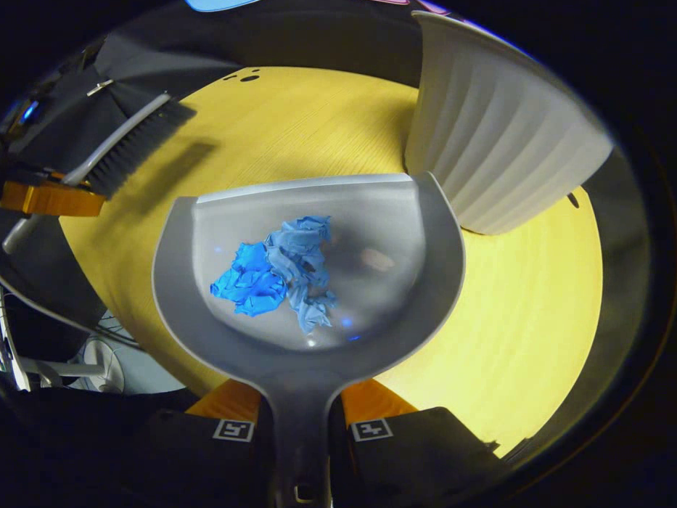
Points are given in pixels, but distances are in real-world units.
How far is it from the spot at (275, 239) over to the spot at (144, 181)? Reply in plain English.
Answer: Around 32 centimetres.
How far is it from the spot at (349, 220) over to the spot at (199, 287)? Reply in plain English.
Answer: Around 13 centimetres.
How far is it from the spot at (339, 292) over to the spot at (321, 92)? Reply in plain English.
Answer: Around 45 centimetres.
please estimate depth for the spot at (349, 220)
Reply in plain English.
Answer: 17 centimetres.
